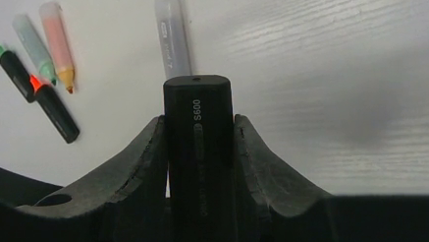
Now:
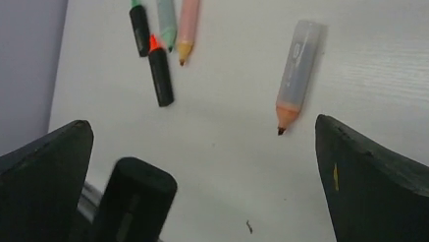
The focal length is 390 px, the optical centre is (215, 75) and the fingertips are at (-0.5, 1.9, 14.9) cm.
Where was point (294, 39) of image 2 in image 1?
[159, 19]
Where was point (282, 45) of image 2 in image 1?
[152, 30]
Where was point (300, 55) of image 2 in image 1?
[170, 32]
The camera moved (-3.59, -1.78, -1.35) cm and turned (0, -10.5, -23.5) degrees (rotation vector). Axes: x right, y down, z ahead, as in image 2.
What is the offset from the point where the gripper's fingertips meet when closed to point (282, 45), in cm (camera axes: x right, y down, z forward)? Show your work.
Match in image 1: (152, 30)
Lens distortion: small
Without the rotation = (152, 30) rotated by (0, 10.5, 23.5) degrees = (245, 24)
Parallax in x = 245 − 282 = -37 px
Pixels from centre = 245 − 215 = 30 px
Depth = (focal length × move right − pixels from centre × move ahead) ÷ parallax = (390 × (-3.59) − 30 × (-1.35)) ÷ (-37) = (-1400.1 − (-40.5)) ÷ (-37) = -1359.6 ÷ (-37) = 36.7 cm
Right of the camera = (x − centre x) × depth ÷ focal length = (282 − 215) × 36.7 ÷ 390 = 6.3 cm
Down from the camera = (y − centre y) × depth ÷ focal length = (45 − 75) × 36.7 ÷ 390 = -2.8 cm
From the fingertips = (right, down, depth) − fingertips = (6.3, -2.8, 36.7) − (-0.5, 1.9, 14.9) = (6.8, -4.7, 21.8) cm
Between the fingers? no
